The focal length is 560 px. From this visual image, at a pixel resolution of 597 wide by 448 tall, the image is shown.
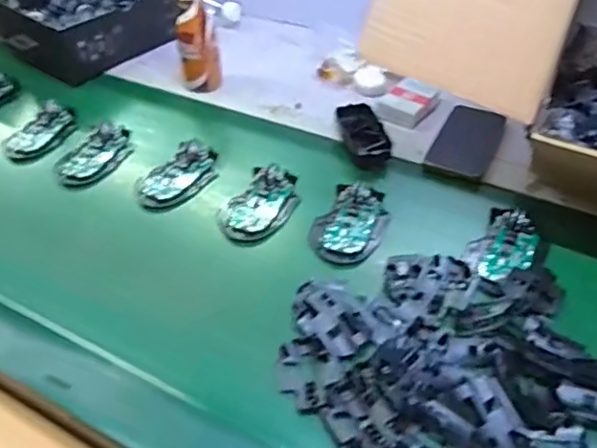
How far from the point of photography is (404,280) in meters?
0.55

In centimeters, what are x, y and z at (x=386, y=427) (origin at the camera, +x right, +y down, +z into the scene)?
(6.8, 15.7, 43.5)

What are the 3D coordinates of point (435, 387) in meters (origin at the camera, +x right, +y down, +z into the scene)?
(0.112, 0.133, 0.460)

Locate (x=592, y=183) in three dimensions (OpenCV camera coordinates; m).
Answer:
(0.336, -0.046, 0.643)

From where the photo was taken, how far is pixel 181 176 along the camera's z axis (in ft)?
2.25

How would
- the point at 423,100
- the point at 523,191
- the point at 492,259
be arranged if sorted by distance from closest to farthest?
the point at 492,259 < the point at 523,191 < the point at 423,100

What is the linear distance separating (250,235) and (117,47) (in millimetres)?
457

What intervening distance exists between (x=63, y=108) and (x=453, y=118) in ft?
1.77

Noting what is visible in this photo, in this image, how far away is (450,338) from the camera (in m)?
0.50

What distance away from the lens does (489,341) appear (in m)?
0.49

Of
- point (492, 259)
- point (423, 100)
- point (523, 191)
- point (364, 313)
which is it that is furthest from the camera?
point (423, 100)

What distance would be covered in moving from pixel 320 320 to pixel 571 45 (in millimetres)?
419

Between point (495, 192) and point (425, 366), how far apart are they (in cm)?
29.1

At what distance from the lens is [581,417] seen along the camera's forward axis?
0.45m

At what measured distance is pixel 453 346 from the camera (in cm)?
49.3

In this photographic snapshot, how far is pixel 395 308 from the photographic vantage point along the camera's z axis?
20.54 inches

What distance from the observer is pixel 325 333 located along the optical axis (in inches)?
19.55

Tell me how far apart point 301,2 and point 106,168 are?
59.1cm

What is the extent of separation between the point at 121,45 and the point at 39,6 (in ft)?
0.51

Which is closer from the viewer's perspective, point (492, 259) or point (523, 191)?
point (492, 259)

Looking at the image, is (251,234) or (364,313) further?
(251,234)

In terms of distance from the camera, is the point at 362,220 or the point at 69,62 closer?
the point at 362,220

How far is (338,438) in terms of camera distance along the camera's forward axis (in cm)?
43.5
